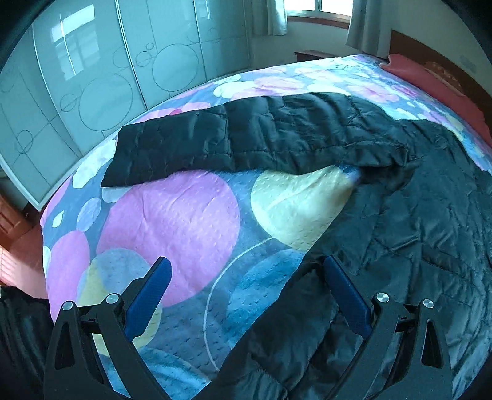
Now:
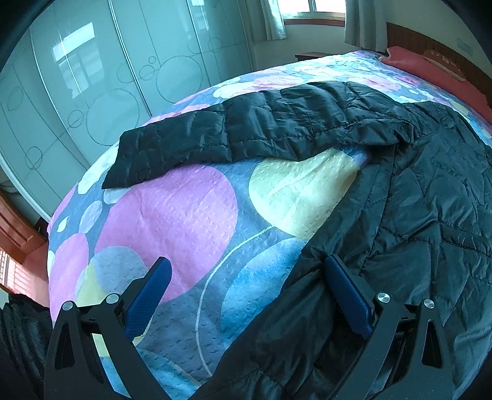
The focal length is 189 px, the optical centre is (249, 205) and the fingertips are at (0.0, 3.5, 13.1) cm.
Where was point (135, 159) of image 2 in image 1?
[136, 158]
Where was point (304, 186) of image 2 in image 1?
[302, 201]
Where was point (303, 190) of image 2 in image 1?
[300, 204]
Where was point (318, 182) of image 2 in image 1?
[314, 196]
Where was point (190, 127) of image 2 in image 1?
[192, 129]
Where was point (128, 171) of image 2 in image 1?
[128, 170]
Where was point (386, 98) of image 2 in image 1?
[384, 117]
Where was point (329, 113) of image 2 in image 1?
[330, 129]
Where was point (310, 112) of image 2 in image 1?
[311, 126]
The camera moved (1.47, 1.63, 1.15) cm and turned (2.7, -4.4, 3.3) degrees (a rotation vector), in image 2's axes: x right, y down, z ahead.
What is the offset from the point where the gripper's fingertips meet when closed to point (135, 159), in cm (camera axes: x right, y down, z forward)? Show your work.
Match in image 1: (136, 158)
Lens distortion: large, but it has little effect on this depth
Corrected for the turn = (136, 158) rotated by (-2.7, 4.4, -3.3) degrees = (154, 175)
Shift in x = 154 − 135 = 19 px
Pixels from centre = 154 − 249 = -95 px
Depth = (focal length × move right − pixels from centre × move ahead) ÷ shift = (189 × 1.47 − (-95) × 1.15) ÷ 19 = (277.83 − (-109.25)) ÷ 19 = 387.08 ÷ 19 = 20.4 cm
Right of the camera ≈ -14.5 cm
Down from the camera ≈ -5.9 cm
Offset = (right, down, depth) − fingertips = (-14.5, -5.9, 20.4) − (0.0, 3.5, 13.1) = (-14.5, -9.4, 7.3) cm
If I closed now, would that point be between the fingertips? no
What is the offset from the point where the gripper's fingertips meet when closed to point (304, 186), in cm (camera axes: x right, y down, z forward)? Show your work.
Match in image 1: (302, 201)
Lens distortion: small
Corrected for the turn = (302, 201) rotated by (-2.7, 4.4, -3.3) degrees = (318, 206)
Shift in y = 206 − 186 = 20 px
Pixels from centre = 206 − 205 = 1 px
Depth = (focal length × move down − pixels from centre × move ahead) ÷ shift = (189 × 1.63 − 1 × 1.15) ÷ 20 = (308.07 − 1.15) ÷ 20 = 306.92 ÷ 20 = 15.3 cm
Right of the camera ≈ 4.7 cm
Down from the camera ≈ -1.5 cm
Offset = (right, down, depth) − fingertips = (4.7, -1.5, 15.3) − (0.0, 3.5, 13.1) = (4.7, -5.0, 2.2) cm
If I closed now, would that point be between the fingertips? no
